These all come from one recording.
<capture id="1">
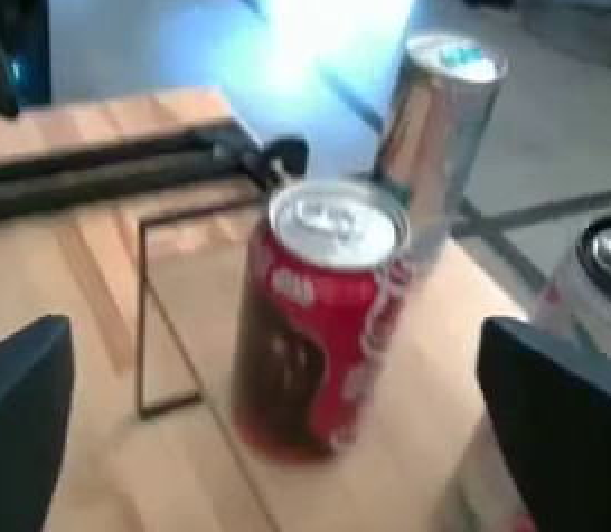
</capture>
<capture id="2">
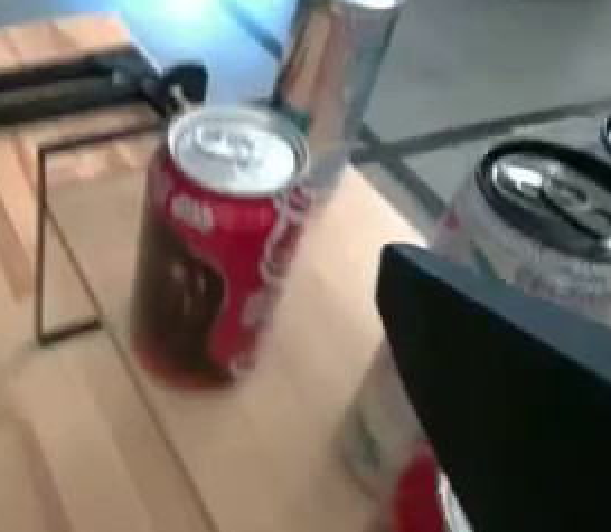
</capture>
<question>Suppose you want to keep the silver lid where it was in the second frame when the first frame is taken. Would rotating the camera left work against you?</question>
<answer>yes</answer>
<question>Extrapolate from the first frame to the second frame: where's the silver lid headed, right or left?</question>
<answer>left</answer>
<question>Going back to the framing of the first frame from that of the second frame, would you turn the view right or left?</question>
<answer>left</answer>
